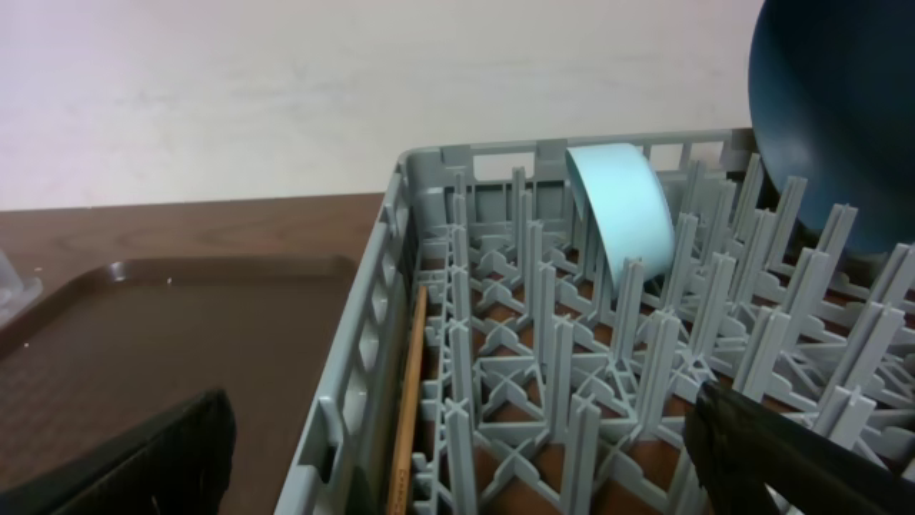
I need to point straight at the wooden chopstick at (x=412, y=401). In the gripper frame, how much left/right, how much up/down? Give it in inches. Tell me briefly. Go 1.0 in to the left and 5.2 in down.
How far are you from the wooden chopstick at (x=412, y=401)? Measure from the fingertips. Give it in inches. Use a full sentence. The gap between the jaw tips and the wooden chopstick at (x=412, y=401) is about 8.0 in.
